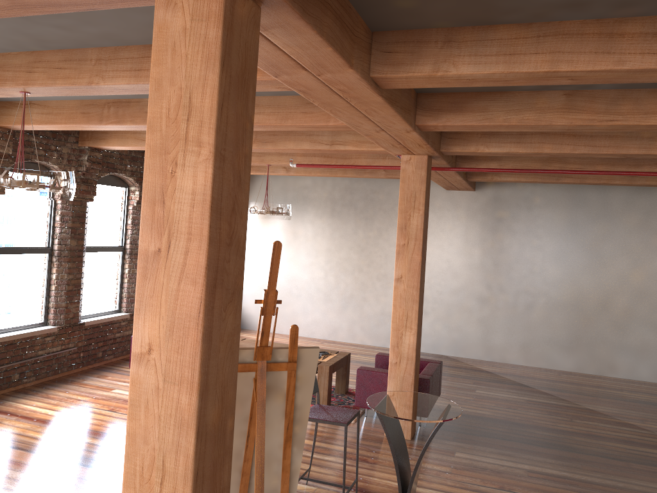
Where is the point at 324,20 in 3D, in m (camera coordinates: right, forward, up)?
(-0.02, 2.60, 0.91)

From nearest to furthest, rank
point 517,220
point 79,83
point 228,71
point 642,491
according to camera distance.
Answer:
1. point 228,71
2. point 79,83
3. point 642,491
4. point 517,220

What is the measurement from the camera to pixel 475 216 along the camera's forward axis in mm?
10512

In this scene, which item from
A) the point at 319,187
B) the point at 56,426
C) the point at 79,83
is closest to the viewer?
the point at 79,83

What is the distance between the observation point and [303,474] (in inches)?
187

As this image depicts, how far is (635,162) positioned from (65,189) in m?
6.21

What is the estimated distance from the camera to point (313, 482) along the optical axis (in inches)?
195

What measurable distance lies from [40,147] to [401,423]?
5468 mm

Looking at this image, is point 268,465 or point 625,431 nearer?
point 268,465

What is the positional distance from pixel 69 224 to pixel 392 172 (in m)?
4.90

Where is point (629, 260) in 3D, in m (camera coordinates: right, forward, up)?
(5.11, 9.66, -0.68)

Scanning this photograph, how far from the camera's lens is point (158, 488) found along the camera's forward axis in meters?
2.01

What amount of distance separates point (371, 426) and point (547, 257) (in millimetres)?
5237

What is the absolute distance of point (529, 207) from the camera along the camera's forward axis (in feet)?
33.5

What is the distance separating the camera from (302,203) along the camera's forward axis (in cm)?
1165

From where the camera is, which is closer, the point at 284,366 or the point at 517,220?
the point at 284,366

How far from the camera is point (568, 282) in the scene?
9.96 metres

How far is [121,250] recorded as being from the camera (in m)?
8.96

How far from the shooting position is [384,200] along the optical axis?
1109 centimetres

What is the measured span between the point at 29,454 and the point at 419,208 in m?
4.45

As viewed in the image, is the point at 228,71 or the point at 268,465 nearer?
the point at 228,71

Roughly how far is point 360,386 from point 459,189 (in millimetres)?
4979

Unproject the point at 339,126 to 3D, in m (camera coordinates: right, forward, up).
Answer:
(0.09, 5.03, 0.83)
